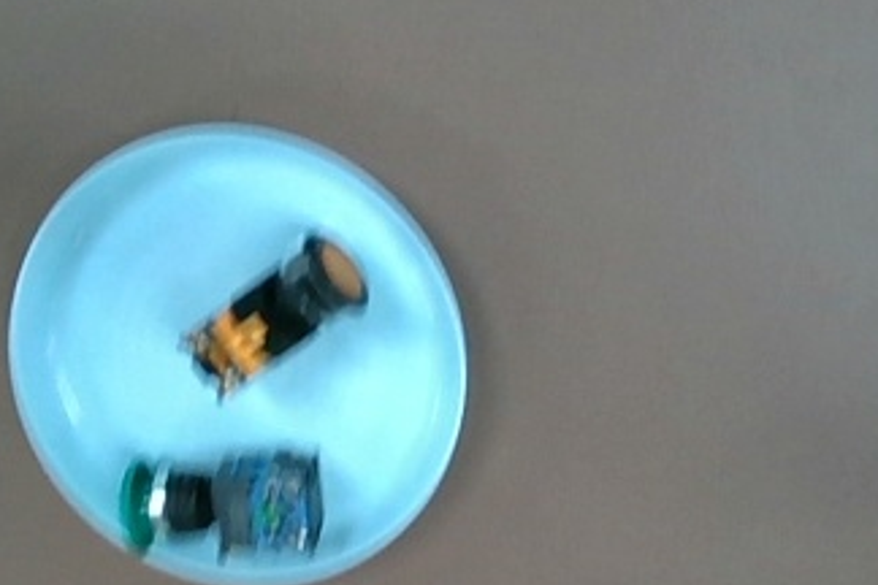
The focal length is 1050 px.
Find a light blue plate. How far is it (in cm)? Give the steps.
Pixel: (193, 209)
Edge pixels: (9, 357), (464, 357)
Size in the image = 464 - 9 = 455 px
Actual size ≈ 18.6 cm
Depth = focal length * actual size / size in the image = 1050 * 18.6 / 455 = 42.9 cm
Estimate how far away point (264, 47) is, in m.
0.394
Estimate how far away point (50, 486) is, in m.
0.465
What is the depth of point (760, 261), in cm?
38.4
